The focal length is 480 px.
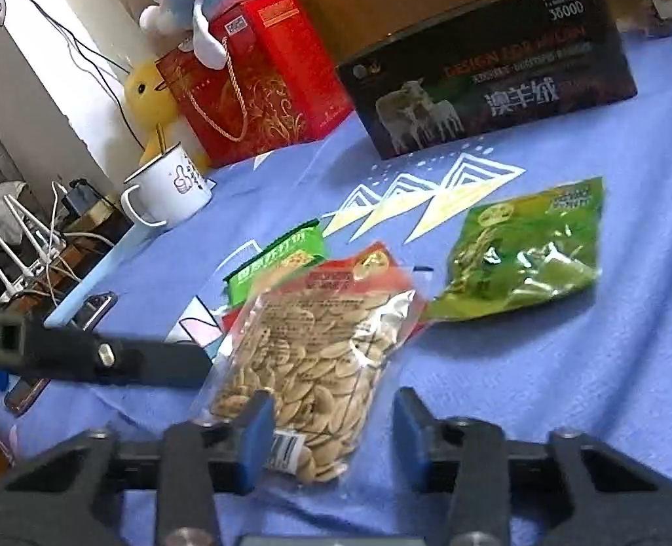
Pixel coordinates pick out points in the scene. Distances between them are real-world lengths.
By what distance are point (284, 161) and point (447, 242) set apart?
1.097 feet

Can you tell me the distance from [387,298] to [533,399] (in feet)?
0.203

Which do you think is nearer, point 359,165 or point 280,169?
point 359,165

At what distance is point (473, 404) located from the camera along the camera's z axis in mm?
150

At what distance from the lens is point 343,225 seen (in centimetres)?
31.2

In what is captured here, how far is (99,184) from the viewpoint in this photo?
86.7 centimetres

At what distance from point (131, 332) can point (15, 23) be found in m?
0.756

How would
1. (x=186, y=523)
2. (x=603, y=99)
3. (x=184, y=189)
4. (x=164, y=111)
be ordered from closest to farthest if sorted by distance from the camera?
1. (x=186, y=523)
2. (x=603, y=99)
3. (x=184, y=189)
4. (x=164, y=111)

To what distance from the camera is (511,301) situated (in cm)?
16.2

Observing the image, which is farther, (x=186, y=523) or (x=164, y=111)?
(x=164, y=111)

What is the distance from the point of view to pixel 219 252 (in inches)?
15.64

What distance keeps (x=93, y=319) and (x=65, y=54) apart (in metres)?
0.642

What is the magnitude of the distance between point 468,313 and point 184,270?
305mm

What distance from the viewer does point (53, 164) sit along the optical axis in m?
0.903

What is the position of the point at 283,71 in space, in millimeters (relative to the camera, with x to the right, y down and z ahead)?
(-60, -236, 535)

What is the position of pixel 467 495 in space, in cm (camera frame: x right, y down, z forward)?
(2.0, 3.4, 6.7)

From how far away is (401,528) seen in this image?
0.364 ft

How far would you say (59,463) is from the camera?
74 millimetres

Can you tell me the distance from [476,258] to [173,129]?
60.6 cm

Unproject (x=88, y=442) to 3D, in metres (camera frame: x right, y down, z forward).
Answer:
(-0.047, 0.032, 0.080)

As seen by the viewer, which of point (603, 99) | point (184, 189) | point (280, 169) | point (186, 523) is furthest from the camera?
point (184, 189)

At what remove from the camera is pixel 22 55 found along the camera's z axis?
0.713 m

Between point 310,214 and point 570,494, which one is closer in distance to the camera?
point 570,494
